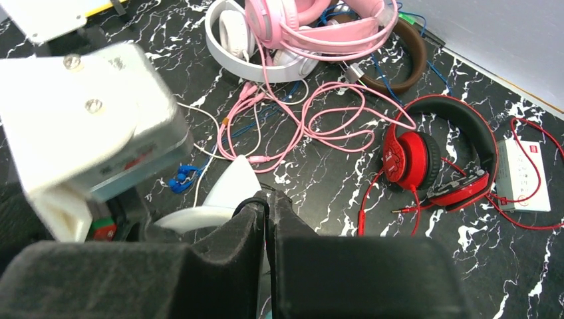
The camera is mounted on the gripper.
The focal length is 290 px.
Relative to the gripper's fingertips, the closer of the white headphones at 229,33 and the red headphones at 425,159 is the red headphones.
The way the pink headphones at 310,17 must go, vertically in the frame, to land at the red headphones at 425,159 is down.
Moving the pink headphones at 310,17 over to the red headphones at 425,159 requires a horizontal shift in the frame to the right.
